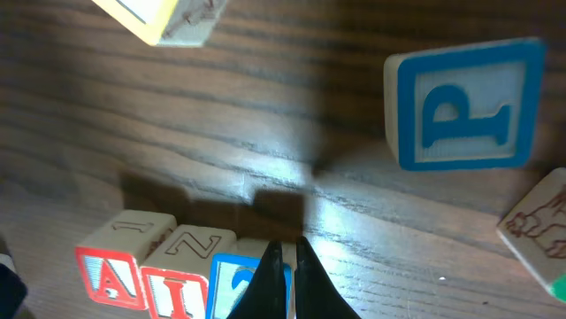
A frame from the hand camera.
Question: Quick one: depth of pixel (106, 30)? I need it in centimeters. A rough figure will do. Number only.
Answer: 11

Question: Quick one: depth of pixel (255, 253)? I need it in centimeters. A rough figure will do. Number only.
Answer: 12

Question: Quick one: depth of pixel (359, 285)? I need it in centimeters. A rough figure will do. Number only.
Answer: 13

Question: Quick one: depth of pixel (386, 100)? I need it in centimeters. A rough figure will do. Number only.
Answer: 9

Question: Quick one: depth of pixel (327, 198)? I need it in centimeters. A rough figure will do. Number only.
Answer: 12

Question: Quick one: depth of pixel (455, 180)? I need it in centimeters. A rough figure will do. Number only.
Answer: 10

